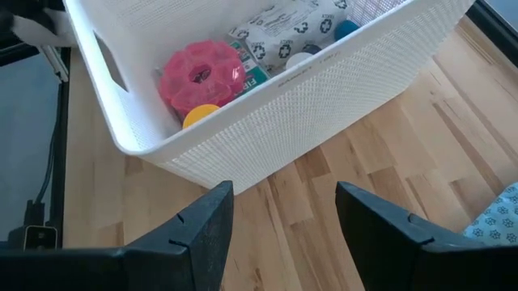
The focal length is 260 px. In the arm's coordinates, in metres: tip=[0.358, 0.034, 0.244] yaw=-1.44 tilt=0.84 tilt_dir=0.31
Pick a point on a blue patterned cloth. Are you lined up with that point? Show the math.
Blue patterned cloth: pixel (498, 218)
Where the gripper would land if lowered vertically: (312, 247)
Gap right in the picture ≈ 0.209 m
Gap up in the picture ≈ 0.026 m
Picture right, in the arm's axes = (cos(yaw), sin(yaw)) = (cos(-1.44), sin(-1.44)) = (0.130, -0.991)
Picture up, in the arm's axes = (-sin(yaw), cos(yaw)) = (0.991, 0.130)
Move = gap right × picture right + gap up × picture up = 0.209 × (0.130, -0.991) + 0.026 × (0.991, 0.130) = (0.053, -0.204) m
Target = tip + move = (0.358, 0.034) + (0.053, -0.204) = (0.411, -0.170) m
Length of the move = √(0.053² + (-0.204)²) = 0.211 m
Lined up (within 0.02 m)? 0.211 ≥ 0.02, so no
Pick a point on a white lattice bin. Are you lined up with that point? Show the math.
White lattice bin: pixel (324, 89)
Where the gripper would land if lowered vertically: (312, 247)
Gap right in the picture ≈ 0.026 m
Gap up in the picture ≈ 0.119 m
Picture right, in the arm's axes = (cos(yaw), sin(yaw)) = (cos(-1.44), sin(-1.44)) = (0.130, -0.991)
Picture up, in the arm's axes = (-sin(yaw), cos(yaw)) = (0.991, 0.130)
Move = gap right × picture right + gap up × picture up = 0.026 × (0.130, -0.991) + 0.119 × (0.991, 0.130) = (0.121, -0.010) m
Target = tip + move = (0.358, 0.034) + (0.121, -0.010) = (0.479, 0.024) m
Length of the move = √(0.121² + (-0.010)²) = 0.121 m
Lined up (within 0.02 m)? 0.121 ≥ 0.02, so no
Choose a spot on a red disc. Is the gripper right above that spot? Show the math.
Red disc: pixel (198, 73)
Where the gripper would land if lowered vertically: (312, 247)
Gap right in the picture ≈ -0.144 m
Gap up in the picture ≈ 0.238 m
Picture right, in the arm's axes = (cos(yaw), sin(yaw)) = (cos(-1.44), sin(-1.44)) = (0.130, -0.991)
Picture up, in the arm's axes = (-sin(yaw), cos(yaw)) = (0.991, 0.130)
Move = gap right × picture right + gap up × picture up = -0.144 × (0.130, -0.991) + 0.238 × (0.991, 0.130) = (0.217, 0.174) m
Target = tip + move = (0.358, 0.034) + (0.217, 0.174) = (0.575, 0.208) m
Length of the move = √(0.217² + 0.174²) = 0.278 m
Lined up (within 0.02 m)? 0.278 ≥ 0.02, so no
